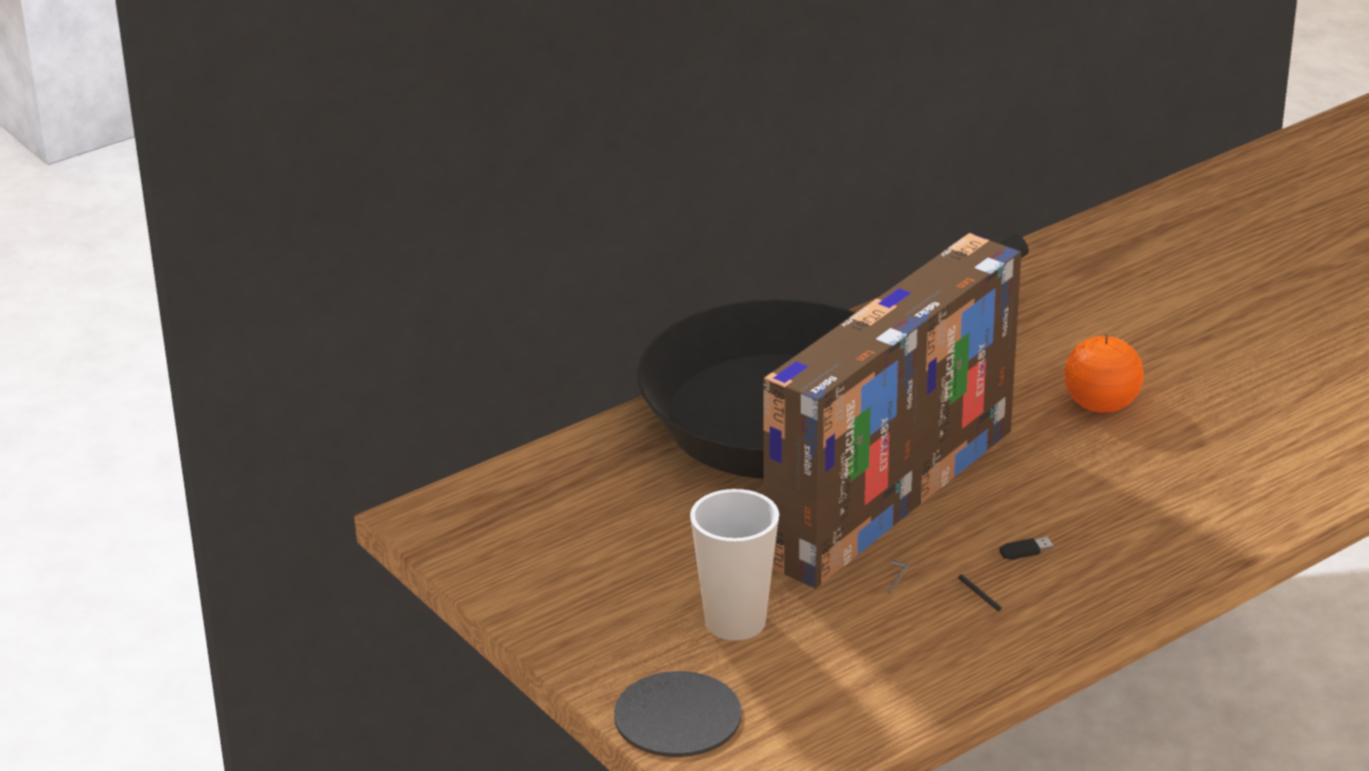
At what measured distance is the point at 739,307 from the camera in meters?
2.415

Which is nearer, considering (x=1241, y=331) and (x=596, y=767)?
(x=1241, y=331)

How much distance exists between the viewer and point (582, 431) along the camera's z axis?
2.328 meters

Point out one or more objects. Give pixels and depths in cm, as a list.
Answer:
- box (890,406): 213.3 cm

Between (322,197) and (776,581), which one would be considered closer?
(776,581)

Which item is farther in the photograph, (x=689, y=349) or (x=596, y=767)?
(x=596, y=767)

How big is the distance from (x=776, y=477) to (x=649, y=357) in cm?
28.0

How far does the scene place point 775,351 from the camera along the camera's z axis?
7.940ft

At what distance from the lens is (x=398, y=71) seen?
7.977ft

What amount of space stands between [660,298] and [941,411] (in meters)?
0.610

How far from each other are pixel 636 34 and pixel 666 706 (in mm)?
807

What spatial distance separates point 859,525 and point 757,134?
0.689 m

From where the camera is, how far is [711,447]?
2.242m

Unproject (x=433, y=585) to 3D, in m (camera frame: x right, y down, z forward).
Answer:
(-0.198, 0.158, 2.151)

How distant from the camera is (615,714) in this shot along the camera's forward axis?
6.582 feet

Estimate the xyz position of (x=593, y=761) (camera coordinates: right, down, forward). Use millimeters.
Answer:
(-101, 416, 3007)

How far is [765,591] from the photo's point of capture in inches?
81.46

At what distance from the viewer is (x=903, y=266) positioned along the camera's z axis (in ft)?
9.718
